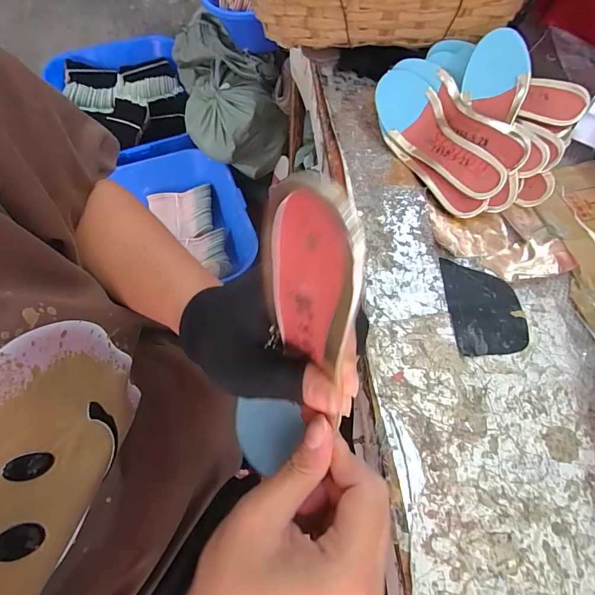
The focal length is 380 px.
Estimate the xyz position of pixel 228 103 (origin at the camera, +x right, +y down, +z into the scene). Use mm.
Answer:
(-206, -579, 1127)

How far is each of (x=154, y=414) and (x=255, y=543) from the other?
228mm

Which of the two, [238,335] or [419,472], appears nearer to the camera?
[238,335]

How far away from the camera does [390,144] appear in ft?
1.64

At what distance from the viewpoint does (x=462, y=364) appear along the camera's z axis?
37.9 centimetres

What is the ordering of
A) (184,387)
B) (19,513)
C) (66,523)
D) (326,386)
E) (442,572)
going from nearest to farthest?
(326,386) → (19,513) → (66,523) → (442,572) → (184,387)

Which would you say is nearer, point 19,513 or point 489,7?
point 19,513

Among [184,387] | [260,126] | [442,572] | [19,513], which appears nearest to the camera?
[19,513]

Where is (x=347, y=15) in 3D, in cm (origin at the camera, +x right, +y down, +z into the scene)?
(6.3, -35.3, 47.2)

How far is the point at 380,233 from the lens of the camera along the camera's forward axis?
0.45 metres

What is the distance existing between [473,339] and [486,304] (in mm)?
47

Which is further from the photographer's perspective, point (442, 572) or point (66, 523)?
point (442, 572)

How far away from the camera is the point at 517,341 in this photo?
1.282 ft

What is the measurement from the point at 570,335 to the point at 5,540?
1.596 ft

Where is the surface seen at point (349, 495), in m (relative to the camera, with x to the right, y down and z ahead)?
(0.025, 0.094, 0.179)

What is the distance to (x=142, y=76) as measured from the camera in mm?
1479

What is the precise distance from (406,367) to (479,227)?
8.09 inches

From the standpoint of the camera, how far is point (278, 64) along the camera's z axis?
1.15 meters

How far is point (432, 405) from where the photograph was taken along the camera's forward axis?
0.36m

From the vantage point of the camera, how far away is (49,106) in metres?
0.26

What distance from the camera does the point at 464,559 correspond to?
308 millimetres

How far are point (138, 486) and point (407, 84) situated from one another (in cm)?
53.6

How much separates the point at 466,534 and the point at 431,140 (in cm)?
43.0
